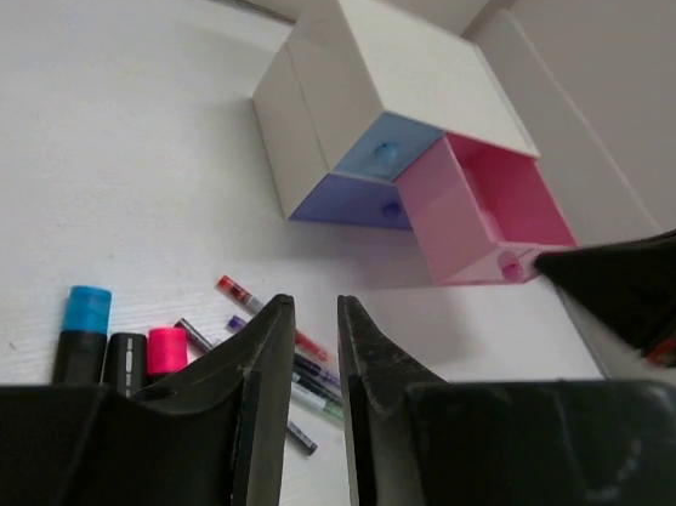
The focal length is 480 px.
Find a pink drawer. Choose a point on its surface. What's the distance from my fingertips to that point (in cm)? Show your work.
Where the fingertips would meet: pixel (314, 305), depth ≈ 14.9 cm
Pink drawer: pixel (453, 194), depth ≈ 40.1 cm
Forward = object depth - fingertip depth = 40.1 - 14.9 = 25.2 cm
Right of the fingertips ≈ 10.7 cm
Down from the fingertips ≈ -6.6 cm
Straight-line distance = √(forward² + right² + down²) = √(25.2² + 10.7² + (-6.6)²) = 28.2 cm
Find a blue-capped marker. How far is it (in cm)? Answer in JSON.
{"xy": [85, 319], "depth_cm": 30.2}
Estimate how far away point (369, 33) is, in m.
0.41
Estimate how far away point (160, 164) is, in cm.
41.9
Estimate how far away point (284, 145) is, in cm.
47.4
